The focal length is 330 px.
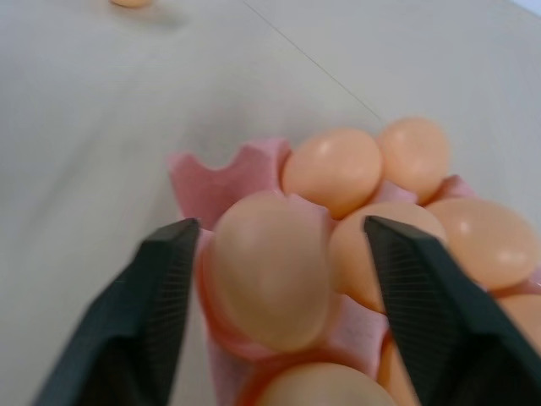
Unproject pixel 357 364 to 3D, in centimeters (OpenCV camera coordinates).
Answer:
(2.9, 5.0, 10.2)

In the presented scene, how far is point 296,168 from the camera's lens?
153mm

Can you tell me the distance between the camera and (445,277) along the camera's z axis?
0.212 ft

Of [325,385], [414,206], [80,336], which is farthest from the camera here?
[414,206]

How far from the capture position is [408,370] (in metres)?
0.077

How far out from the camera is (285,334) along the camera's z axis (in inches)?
3.89

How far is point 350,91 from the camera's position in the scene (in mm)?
260

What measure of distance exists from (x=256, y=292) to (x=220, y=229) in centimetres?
2.6

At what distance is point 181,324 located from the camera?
0.083m

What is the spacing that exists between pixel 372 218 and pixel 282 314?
0.040 meters

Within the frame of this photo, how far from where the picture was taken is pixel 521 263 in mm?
130

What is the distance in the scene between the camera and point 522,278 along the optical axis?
0.130 meters

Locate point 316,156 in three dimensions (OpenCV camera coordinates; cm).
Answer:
(2.3, -2.1, 15.1)

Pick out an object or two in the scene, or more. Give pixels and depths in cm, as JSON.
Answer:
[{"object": "seated corner egg", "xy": [268, 268], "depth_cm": 10.3}]

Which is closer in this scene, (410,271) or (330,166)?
(410,271)

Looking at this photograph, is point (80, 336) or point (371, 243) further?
point (371, 243)
